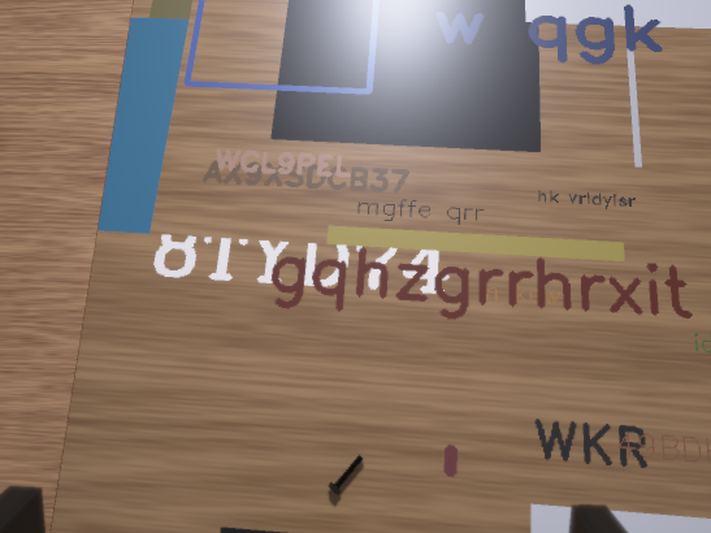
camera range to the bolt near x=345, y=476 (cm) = 23.9
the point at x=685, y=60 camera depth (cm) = 29.6
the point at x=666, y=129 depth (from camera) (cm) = 28.5
